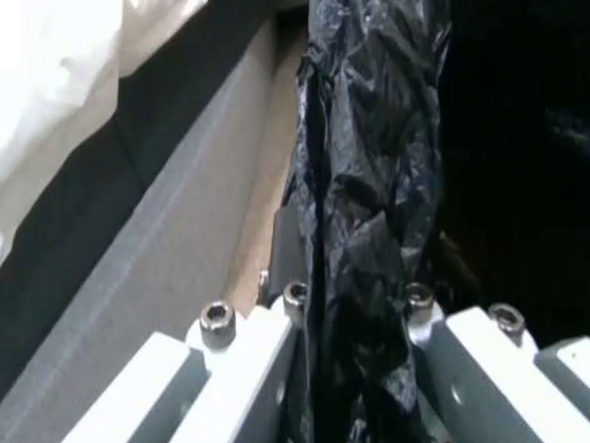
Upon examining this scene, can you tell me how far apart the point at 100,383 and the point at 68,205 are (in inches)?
5.89

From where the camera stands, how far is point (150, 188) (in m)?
0.553

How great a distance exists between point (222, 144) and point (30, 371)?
375 mm

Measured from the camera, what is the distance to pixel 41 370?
0.402 meters

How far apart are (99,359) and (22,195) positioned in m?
0.160

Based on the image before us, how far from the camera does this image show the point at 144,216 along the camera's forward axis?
527 mm

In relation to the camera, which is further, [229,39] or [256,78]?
[256,78]

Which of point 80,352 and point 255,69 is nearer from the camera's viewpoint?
point 80,352

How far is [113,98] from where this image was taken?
45.0 centimetres

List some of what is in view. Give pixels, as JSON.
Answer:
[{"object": "liner", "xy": [366, 144]}]

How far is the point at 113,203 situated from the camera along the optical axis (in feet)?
1.612

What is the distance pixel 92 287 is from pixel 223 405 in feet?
1.444

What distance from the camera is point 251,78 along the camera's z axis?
0.842 m

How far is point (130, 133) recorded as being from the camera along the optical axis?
512mm

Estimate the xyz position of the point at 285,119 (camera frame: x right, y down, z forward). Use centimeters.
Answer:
(-2.2, -18.5, 98.4)

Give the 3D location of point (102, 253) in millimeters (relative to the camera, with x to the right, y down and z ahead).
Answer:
(-225, 27, 481)

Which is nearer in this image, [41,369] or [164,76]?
[41,369]

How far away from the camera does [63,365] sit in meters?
0.413
